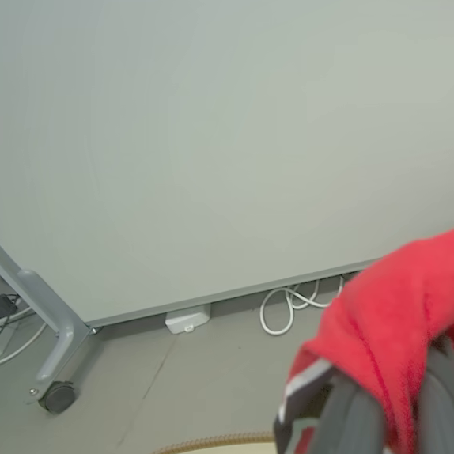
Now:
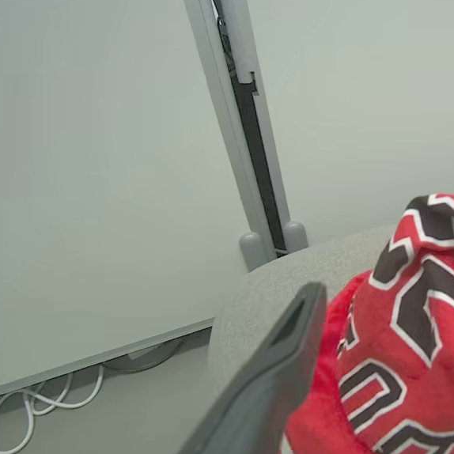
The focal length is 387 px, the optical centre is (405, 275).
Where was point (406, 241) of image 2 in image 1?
moved
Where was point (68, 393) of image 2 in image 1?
[317, 295]
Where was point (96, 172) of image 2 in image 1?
[370, 101]
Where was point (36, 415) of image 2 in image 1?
[295, 309]
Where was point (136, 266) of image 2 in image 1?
[385, 190]
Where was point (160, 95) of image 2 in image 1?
[430, 25]
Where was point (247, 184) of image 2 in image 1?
out of view
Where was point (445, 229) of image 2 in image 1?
moved
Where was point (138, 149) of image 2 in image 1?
[404, 79]
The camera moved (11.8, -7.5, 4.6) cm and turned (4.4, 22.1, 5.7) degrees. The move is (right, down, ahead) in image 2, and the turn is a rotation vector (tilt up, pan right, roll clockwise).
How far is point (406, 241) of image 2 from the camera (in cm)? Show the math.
Same point in image 1: it moved, so can't triangulate
Depth ≈ 14.9 cm
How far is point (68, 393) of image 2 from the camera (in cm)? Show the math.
Same point in image 1: (317, 295)
Lens distortion: too large to triangulate
Depth ≈ 71.0 cm
